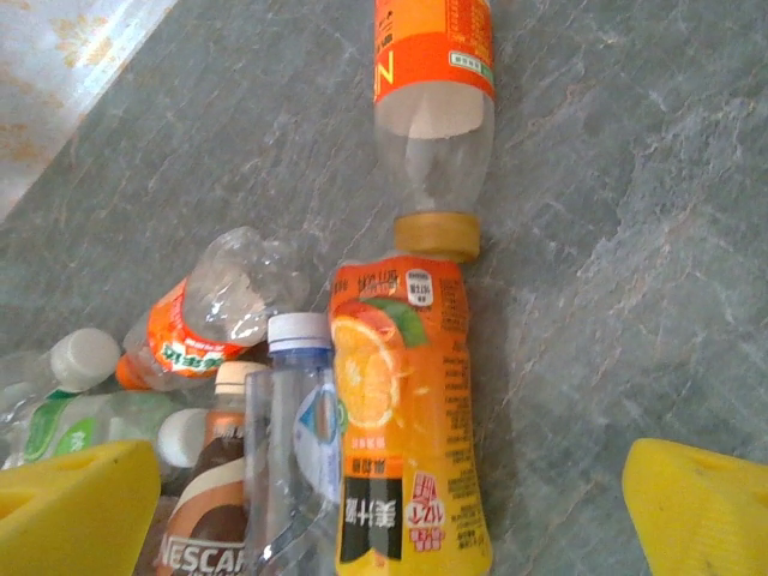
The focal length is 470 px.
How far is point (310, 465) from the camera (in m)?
0.212
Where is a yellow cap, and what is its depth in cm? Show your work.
Location: (449, 234)
Opposite edges: (395, 237), (479, 237)
Span in pixels = 479 - 395 = 84 px
Actual span ≈ 3.8 cm
Depth = focal length × actual span / span in pixels = 470 × 3.8 / 84 = 21.3 cm
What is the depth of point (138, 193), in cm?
39.8
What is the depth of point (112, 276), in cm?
39.5
